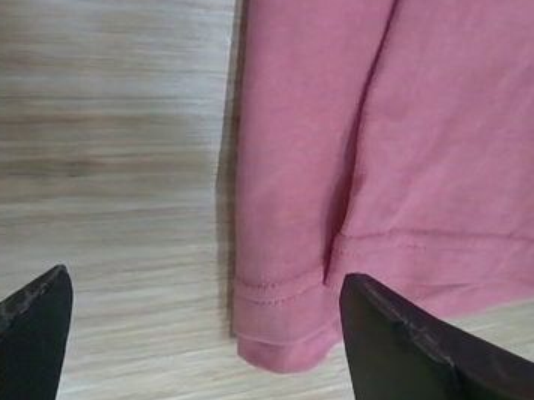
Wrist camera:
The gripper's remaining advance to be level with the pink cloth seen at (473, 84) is 8.2 centimeters.
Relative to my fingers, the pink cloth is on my right.
